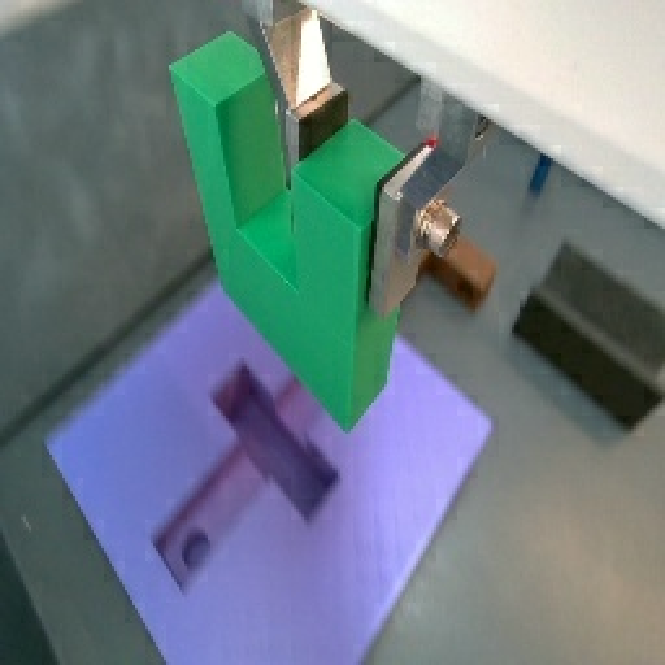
more remote of point <471, 370> and point <507, 201>	point <507, 201>
point <333, 619> camera distance (cm)	24.3
board pixel	<393, 510>
